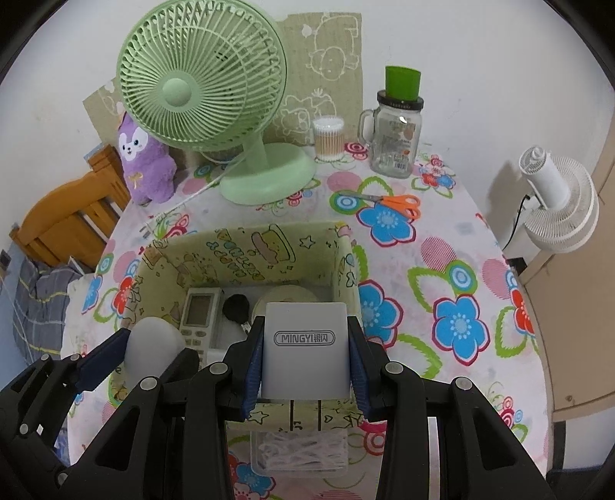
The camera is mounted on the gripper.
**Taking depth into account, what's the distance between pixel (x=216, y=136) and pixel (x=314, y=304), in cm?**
~23.4 cm

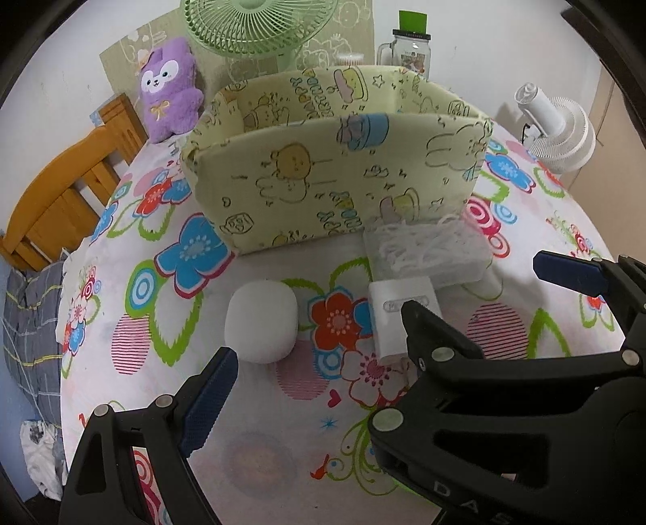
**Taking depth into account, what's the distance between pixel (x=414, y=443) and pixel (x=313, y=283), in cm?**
~13.4 cm

